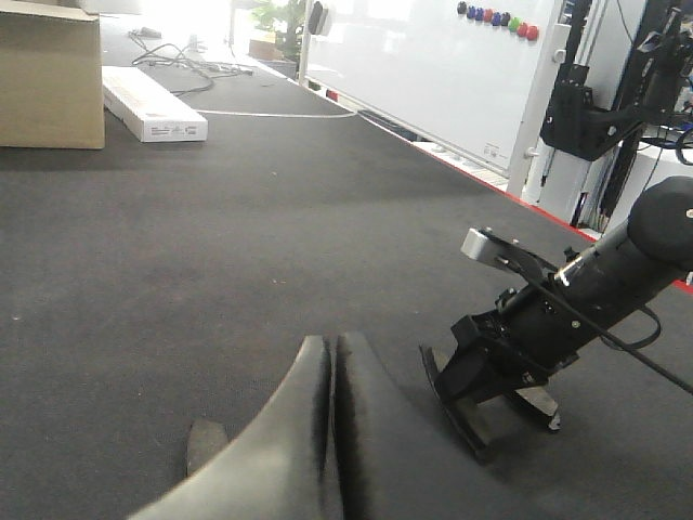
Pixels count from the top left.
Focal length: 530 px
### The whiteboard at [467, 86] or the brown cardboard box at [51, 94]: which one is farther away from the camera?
The whiteboard.

